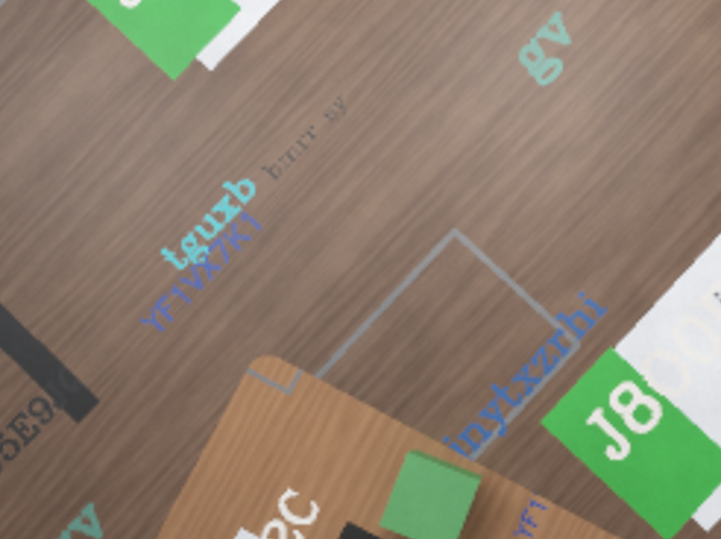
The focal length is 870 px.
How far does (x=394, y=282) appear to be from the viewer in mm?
387

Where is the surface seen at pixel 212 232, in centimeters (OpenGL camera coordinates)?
(-6.5, 1.5, -40.4)

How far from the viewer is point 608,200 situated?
378mm

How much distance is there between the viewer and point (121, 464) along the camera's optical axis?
39.3cm

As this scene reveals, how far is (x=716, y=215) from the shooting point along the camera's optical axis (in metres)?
0.369

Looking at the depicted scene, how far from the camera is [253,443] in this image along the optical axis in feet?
1.263

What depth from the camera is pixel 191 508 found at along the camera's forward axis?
0.384 m

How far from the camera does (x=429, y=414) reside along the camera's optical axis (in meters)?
0.375

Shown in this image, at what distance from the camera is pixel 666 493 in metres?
0.353
